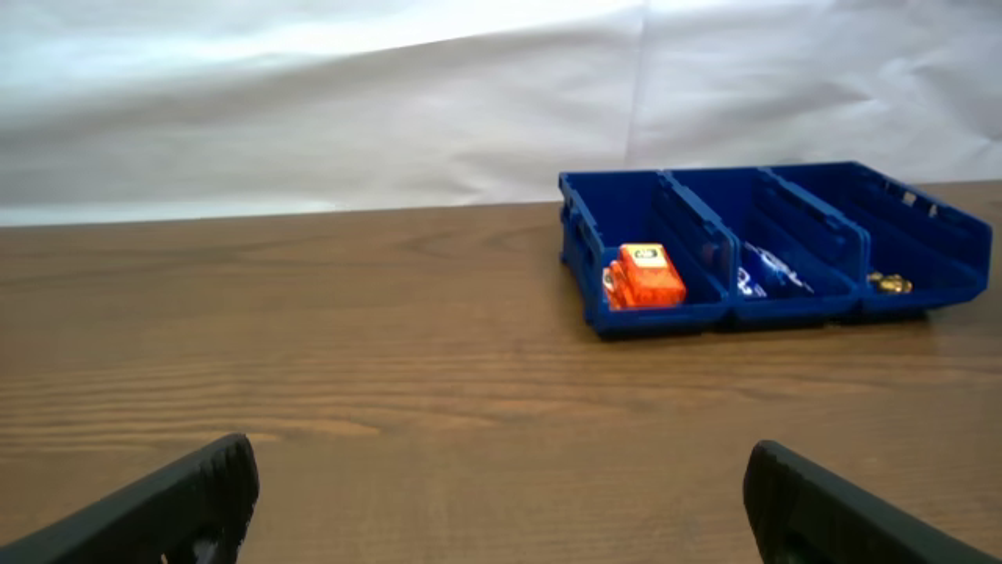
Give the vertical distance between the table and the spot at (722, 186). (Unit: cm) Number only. 6.6
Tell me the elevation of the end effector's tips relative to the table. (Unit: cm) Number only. 16.6
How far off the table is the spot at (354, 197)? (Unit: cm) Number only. 1.9
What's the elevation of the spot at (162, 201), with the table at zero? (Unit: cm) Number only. 2.5
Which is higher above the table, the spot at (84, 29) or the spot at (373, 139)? spot at (84, 29)
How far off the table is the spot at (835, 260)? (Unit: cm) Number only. 5.3
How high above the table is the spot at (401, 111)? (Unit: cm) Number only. 11.4
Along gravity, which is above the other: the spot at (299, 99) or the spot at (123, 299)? spot at (299, 99)
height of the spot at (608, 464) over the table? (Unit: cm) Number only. 0.0
